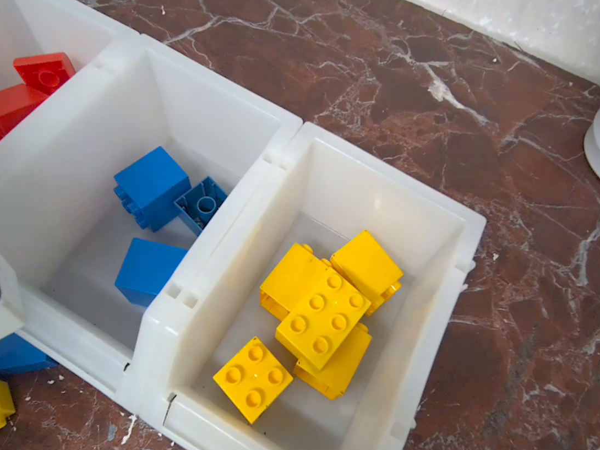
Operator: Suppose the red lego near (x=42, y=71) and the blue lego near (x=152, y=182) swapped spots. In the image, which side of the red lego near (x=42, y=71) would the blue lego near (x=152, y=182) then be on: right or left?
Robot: Left.
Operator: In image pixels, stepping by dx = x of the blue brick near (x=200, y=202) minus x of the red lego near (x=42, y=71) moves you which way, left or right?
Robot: Right.
